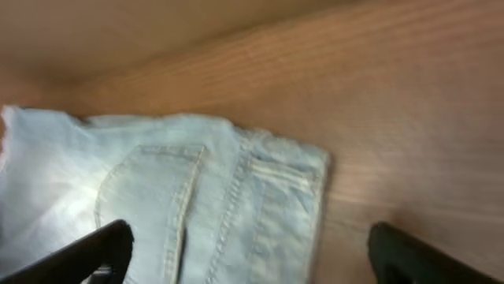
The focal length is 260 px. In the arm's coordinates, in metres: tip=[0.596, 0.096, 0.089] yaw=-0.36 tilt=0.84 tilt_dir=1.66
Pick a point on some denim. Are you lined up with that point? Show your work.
Denim: pixel (213, 184)
Spot straight below the gripper: (309, 229)
Error right in the image ≈ -0.080 m
Error up in the image ≈ 0.035 m
Image right, in the arm's axes = (cos(yaw), sin(yaw)) = (cos(-0.36), sin(-0.36)) = (0.936, -0.352)
Image up, in the arm's axes = (-sin(yaw), cos(yaw)) = (0.352, 0.936)
Move = error right × image right + error up × image up = -0.080 × (0.936, -0.352) + 0.035 × (0.352, 0.936) = (-0.063, 0.061) m
New position = tip + move = (0.596, 0.096) + (-0.063, 0.061) = (0.533, 0.157) m
Distance to move = √((-0.063)² + 0.061²) = 0.088 m
Lined up (within 0.02 m)? 0.088 ≥ 0.02, so no
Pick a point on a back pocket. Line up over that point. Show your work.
Back pocket: pixel (146, 188)
Spot straight below the gripper: (309, 229)
Error right in the image ≈ -0.162 m
Error up in the image ≈ 0.035 m
Image right, in the arm's axes = (cos(yaw), sin(yaw)) = (cos(-0.36), sin(-0.36)) = (0.936, -0.352)
Image up, in the arm's axes = (-sin(yaw), cos(yaw)) = (0.352, 0.936)
Move = error right × image right + error up × image up = -0.162 × (0.936, -0.352) + 0.035 × (0.352, 0.936) = (-0.139, 0.090) m
New position = tip + move = (0.596, 0.096) + (-0.139, 0.090) = (0.457, 0.186) m
Distance to move = √((-0.139)² + 0.090²) = 0.166 m
Already lined up (within 0.02 m)? 0.166 ≥ 0.02, so no
